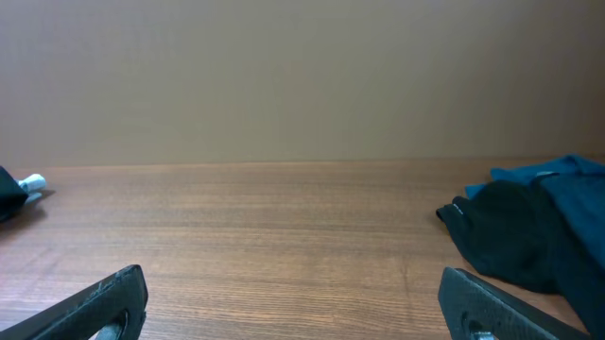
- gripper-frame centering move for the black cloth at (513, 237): right by 24 centimetres, then down by 14 centimetres
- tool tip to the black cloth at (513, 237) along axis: 21 centimetres
